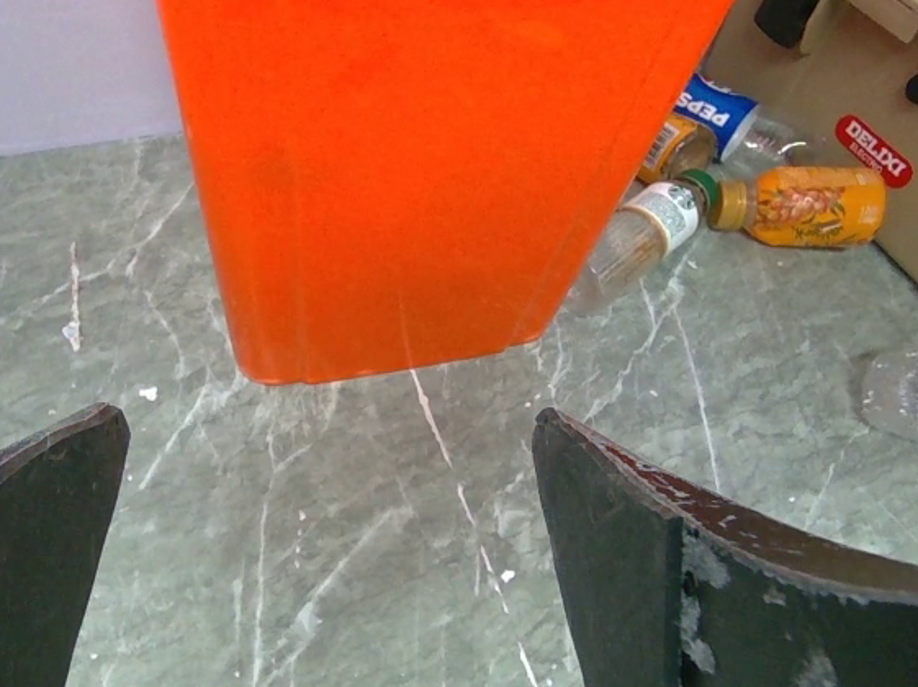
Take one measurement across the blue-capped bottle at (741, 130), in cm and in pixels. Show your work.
Actual size ~ 5.6 cm
Edges: (721, 161), (759, 105)
Size in pixels = sqrt((759 - 721)**2 + (161 - 105)**2) = 68 px
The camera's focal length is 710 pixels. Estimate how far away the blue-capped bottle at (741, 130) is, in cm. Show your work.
Depth = focal length * actual size / size in pixels = 710 * 5.6 / 68 = 58.5 cm
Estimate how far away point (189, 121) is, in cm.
31.0
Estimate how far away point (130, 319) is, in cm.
51.3
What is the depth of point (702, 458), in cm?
47.3
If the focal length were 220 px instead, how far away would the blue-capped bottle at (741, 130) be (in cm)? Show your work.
Depth = focal length * actual size / size in pixels = 220 * 5.6 / 68 = 18.1 cm
